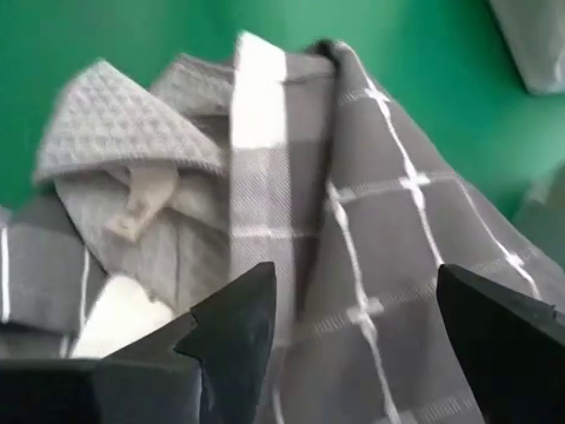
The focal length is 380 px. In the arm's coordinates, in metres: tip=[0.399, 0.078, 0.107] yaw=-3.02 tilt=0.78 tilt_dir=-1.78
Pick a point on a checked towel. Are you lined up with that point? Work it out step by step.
Checked towel: pixel (381, 293)
Where the gripper would land if lowered straight down: (350, 284)
Gap right in the picture ≈ 0.009 m
Gap up in the picture ≈ -0.002 m
Picture right, in the arm's axes = (cos(yaw), sin(yaw)) = (cos(-3.02), sin(-3.02)) = (-0.993, -0.121)
Picture up, in the arm's axes = (-sin(yaw), cos(yaw)) = (0.121, -0.993)
Move = gap right * picture right + gap up * picture up = 0.009 * (-0.993, -0.121) + (-0.002) * (0.121, -0.993) = (-0.009, 0.001) m
New position = tip + move = (0.399, 0.078) + (-0.009, 0.001) = (0.390, 0.079) m
Distance to move = sqrt((-0.009)^2 + 0.001^2) = 0.009 m
Lined up (within 0.02 m)? 0.009 < 0.02, so yes
